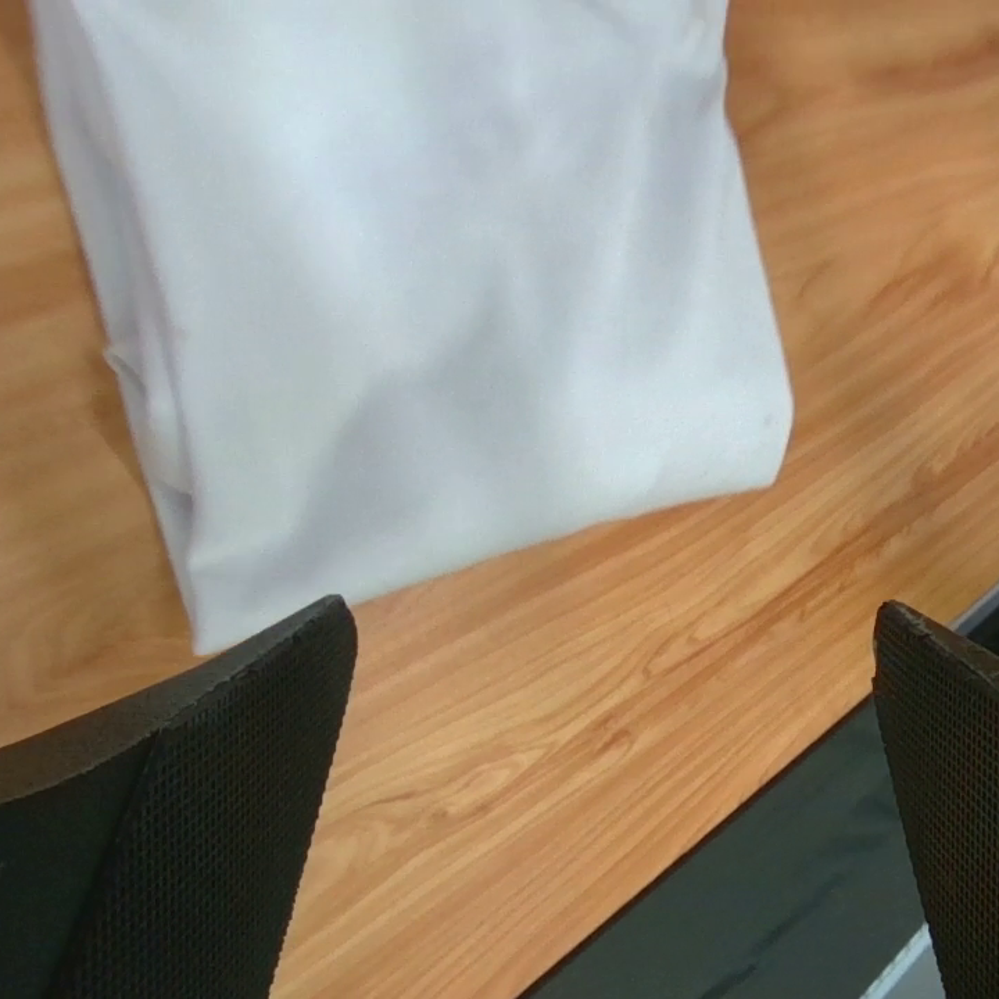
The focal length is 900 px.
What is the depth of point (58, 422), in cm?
23.4
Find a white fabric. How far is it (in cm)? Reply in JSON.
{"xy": [410, 189], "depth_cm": 26.6}
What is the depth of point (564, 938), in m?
0.321
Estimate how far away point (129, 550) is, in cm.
24.4
